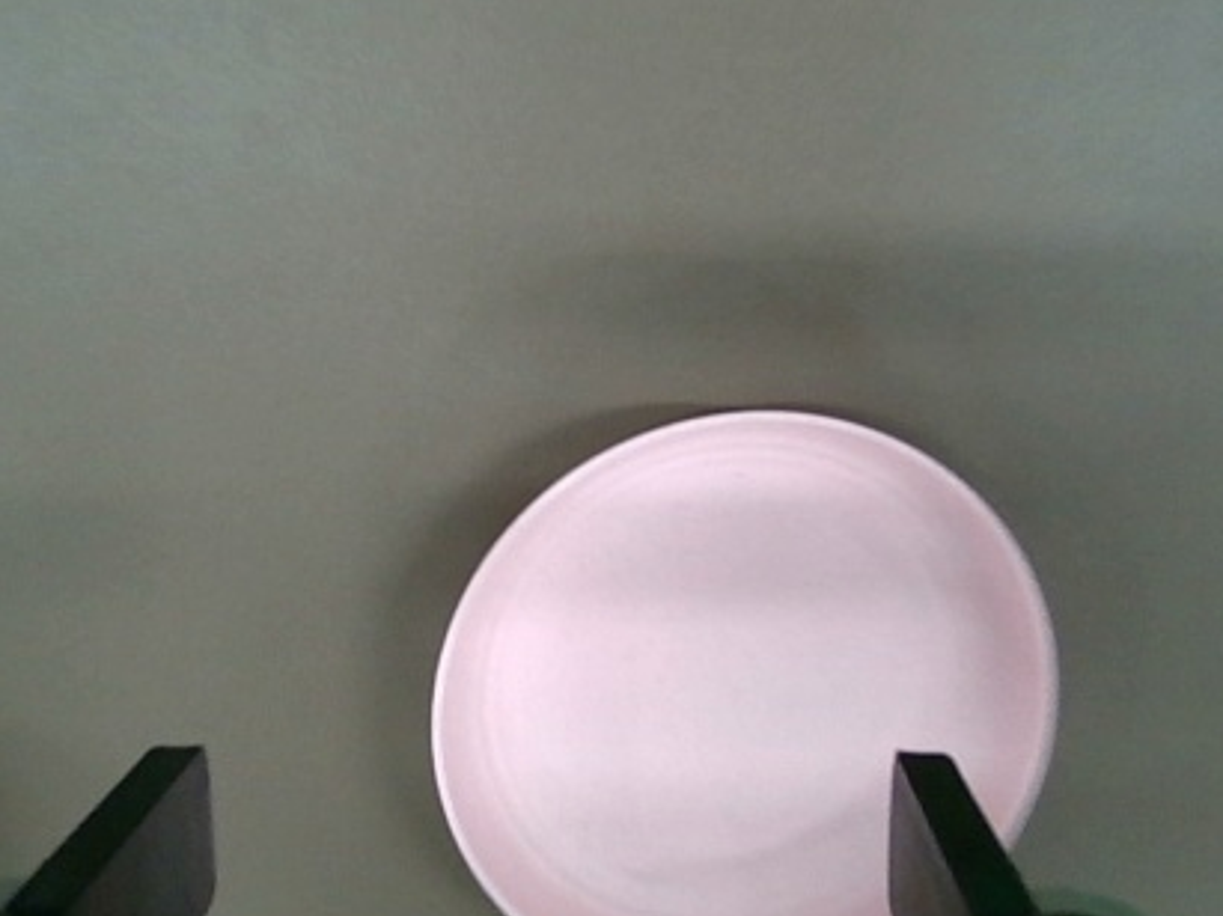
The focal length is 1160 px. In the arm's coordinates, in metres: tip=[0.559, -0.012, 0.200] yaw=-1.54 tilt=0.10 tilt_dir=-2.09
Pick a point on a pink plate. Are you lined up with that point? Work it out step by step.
Pink plate: pixel (745, 703)
Going straight down, the gripper lands at: (533, 503)
Gap right in the image ≈ 0.069 m
Gap up in the image ≈ -0.078 m
Image right, in the arm's axes = (cos(yaw), sin(yaw)) = (cos(-1.54), sin(-1.54)) = (0.031, -1.000)
Image up, in the arm's axes = (-sin(yaw), cos(yaw)) = (1.000, 0.031)
Move = gap right · image right + gap up · image up = 0.069 · (0.031, -1.000) + (-0.078) · (1.000, 0.031) = (-0.076, -0.071) m
Target = tip + move = (0.559, -0.012) + (-0.076, -0.071) = (0.483, -0.083) m
Distance to move = √((-0.076)² + (-0.071)²) = 0.104 m
Lined up (within 0.02 m)? 0.104 ≥ 0.02, so no
